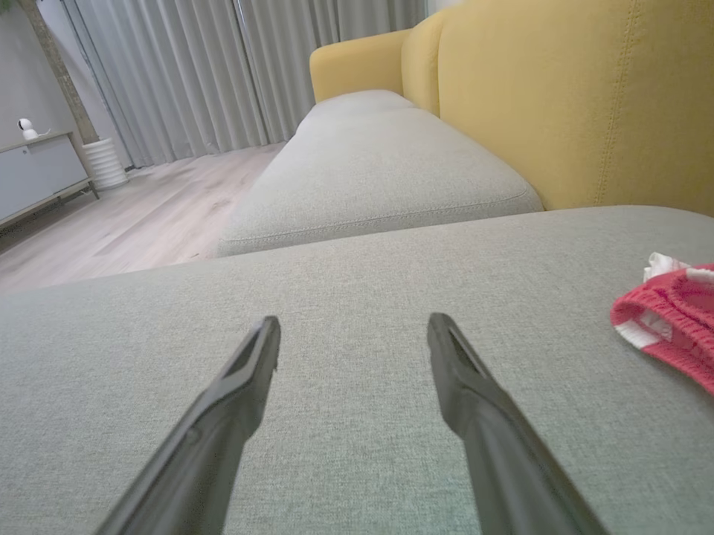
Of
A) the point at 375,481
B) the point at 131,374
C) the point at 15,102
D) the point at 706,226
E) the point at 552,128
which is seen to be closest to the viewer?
the point at 375,481

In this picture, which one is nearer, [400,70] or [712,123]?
[712,123]

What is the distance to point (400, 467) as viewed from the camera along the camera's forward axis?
16.5 cm

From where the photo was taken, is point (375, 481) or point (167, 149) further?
point (167, 149)

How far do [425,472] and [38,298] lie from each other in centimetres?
47.5

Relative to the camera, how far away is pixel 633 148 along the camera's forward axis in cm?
47.8

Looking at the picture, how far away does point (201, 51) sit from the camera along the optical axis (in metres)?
3.293

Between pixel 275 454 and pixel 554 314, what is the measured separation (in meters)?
0.195

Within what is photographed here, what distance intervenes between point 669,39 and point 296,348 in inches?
20.88

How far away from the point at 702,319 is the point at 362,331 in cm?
18.5

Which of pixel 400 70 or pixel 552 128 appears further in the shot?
pixel 400 70

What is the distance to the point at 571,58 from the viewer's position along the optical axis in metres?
0.520

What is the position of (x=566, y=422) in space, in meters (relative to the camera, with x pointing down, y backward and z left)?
(0.076, -0.174, -0.102)

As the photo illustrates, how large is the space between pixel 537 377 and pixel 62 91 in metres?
3.710

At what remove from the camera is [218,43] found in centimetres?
326.9

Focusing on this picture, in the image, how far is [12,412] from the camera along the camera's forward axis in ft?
0.752

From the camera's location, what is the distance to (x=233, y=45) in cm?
328.0

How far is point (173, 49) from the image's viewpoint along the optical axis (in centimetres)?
328.1

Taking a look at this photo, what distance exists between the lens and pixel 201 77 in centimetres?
338.1

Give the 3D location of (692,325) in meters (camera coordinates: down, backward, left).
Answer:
(0.029, -0.180, -0.169)

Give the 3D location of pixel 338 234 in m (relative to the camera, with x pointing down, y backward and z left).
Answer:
(-0.051, -0.584, 0.029)

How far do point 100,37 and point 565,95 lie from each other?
4109mm

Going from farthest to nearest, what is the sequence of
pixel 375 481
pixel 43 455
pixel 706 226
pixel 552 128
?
pixel 552 128, pixel 706 226, pixel 43 455, pixel 375 481
